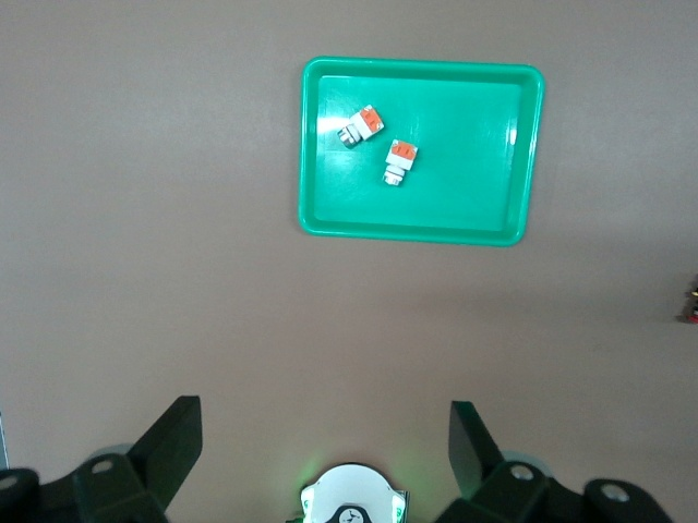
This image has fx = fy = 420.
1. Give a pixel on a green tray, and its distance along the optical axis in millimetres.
421,229, 652 mm
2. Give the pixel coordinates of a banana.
I can't tell, because I don't see any banana.
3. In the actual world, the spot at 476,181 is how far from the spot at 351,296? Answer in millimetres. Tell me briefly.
A string stretched from the spot at 476,181 to the spot at 351,296 would measure 264 mm.
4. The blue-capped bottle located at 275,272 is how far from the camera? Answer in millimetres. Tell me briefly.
This photo doesn't show any blue-capped bottle.
